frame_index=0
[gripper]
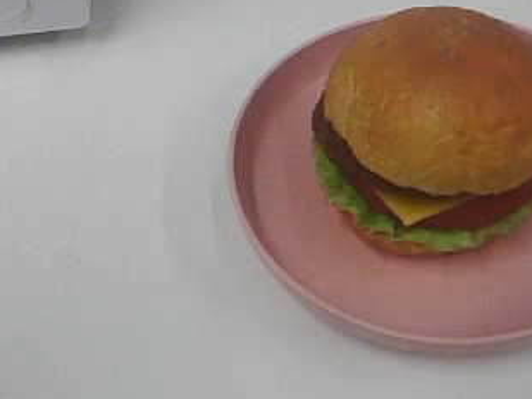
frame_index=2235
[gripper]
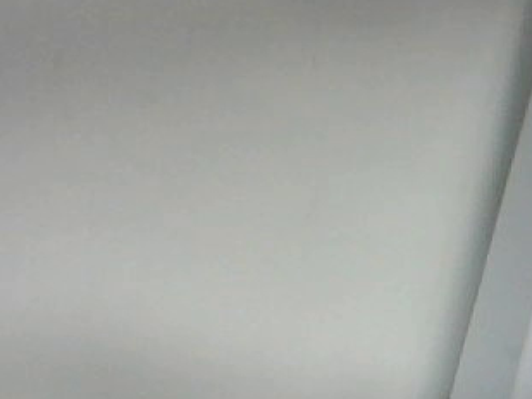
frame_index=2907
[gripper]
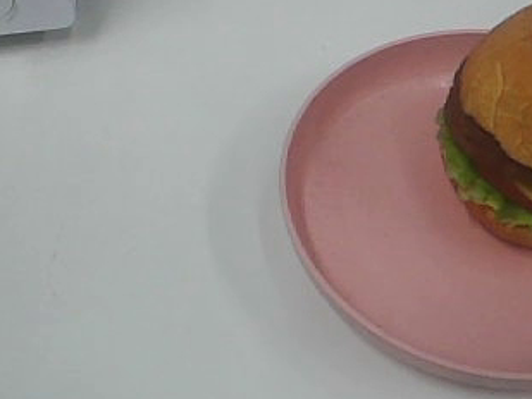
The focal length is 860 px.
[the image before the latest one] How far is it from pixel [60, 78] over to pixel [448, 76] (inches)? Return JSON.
{"estimate_in": 4.3}
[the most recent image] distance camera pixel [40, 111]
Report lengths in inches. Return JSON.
{"estimate_in": 19.3}
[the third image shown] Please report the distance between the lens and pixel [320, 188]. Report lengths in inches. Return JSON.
{"estimate_in": 17.0}
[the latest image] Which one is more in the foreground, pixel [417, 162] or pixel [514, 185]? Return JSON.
{"estimate": "pixel [514, 185]"}
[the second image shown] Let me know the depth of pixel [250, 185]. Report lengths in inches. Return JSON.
{"estimate_in": 9.3}
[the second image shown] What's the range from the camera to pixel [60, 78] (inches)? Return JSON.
{"estimate_in": 8.8}
